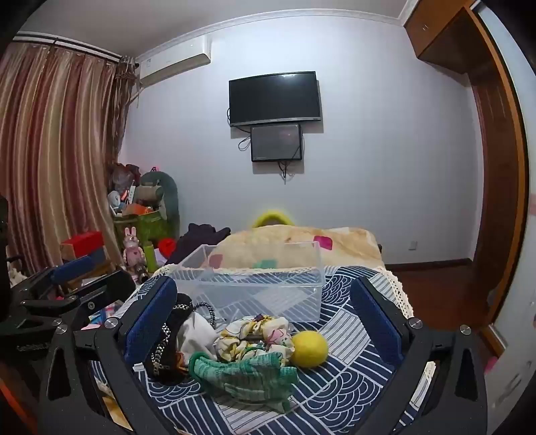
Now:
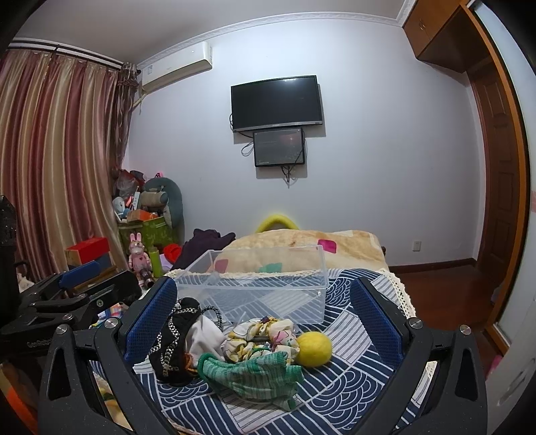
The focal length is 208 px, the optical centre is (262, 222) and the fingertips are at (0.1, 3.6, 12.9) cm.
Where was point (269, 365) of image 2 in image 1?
[263, 366]
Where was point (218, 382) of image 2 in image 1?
[210, 383]
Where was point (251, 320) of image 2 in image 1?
[244, 318]
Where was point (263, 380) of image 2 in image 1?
[257, 382]
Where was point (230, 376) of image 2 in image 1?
[222, 377]
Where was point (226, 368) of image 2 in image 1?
[218, 369]
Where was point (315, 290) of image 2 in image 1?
[310, 288]
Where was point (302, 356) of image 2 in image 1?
[297, 356]
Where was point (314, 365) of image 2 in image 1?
[309, 366]
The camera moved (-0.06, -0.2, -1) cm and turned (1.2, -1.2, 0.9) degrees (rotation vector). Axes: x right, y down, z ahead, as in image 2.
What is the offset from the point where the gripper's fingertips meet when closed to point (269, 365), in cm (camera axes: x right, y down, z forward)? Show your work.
In image 1: (263, 366)
Lens distortion: too large to triangulate
Estimated depth ≈ 14.9 cm
Right of the camera ≈ 0.7 cm
Down from the camera ≈ 12.4 cm
From the fingertips = (right, down, depth) - fingertips = (0.7, 12.4, 14.9) - (0.1, 3.6, 12.9) = (0.6, 8.8, 2.0) cm
If I closed now, would that point be between the fingertips? no
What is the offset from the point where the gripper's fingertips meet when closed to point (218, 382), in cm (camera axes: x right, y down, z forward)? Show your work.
In image 1: (210, 383)
Lens distortion: too large to triangulate
Estimated depth ≈ 17.5 cm
Right of the camera ≈ -4.8 cm
Down from the camera ≈ 17.8 cm
From the fingertips = (right, down, depth) - fingertips = (-4.8, 17.8, 17.5) - (0.1, 3.6, 12.9) = (-4.9, 14.2, 4.6) cm
If I closed now, would that point be between the fingertips? no
